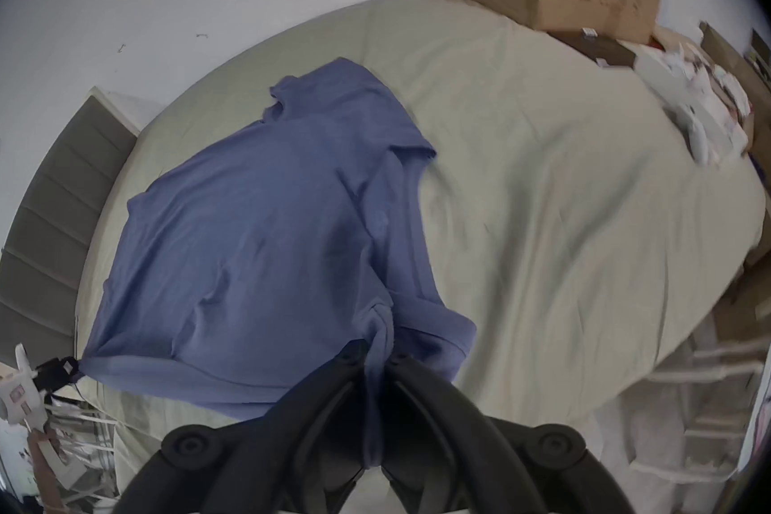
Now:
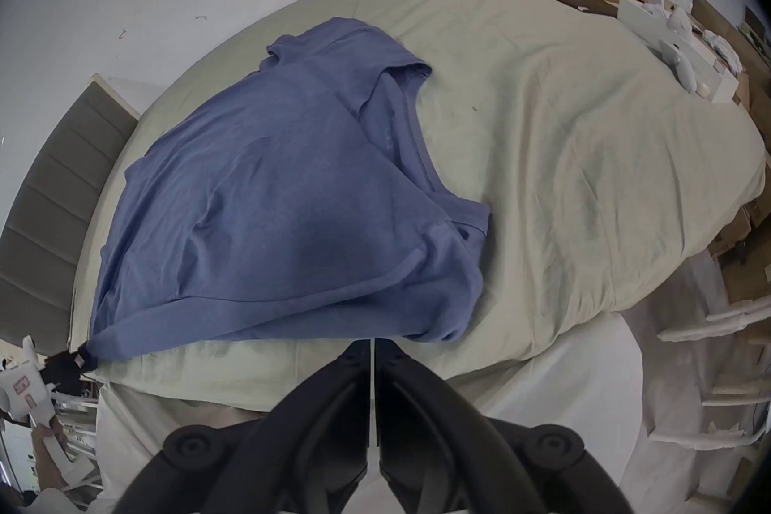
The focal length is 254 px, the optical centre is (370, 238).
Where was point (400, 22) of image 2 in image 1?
[412, 81]
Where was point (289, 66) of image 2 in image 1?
[293, 122]
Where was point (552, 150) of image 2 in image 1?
[554, 280]
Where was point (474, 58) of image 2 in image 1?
[491, 144]
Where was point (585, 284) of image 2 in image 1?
[552, 411]
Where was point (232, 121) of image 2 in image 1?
[235, 183]
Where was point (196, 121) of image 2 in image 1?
[198, 168]
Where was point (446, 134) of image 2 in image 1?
[454, 256]
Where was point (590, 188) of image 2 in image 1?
[580, 322]
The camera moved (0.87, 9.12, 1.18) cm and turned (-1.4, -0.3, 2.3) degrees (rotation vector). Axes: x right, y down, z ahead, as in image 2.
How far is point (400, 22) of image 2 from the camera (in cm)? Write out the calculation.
Match in image 1: (412, 81)
Lens distortion: too large to triangulate
Estimated depth ≈ 30.7 cm
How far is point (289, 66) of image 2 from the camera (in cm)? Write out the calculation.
Match in image 1: (293, 122)
Lens distortion: too large to triangulate
Estimated depth ≈ 31.1 cm
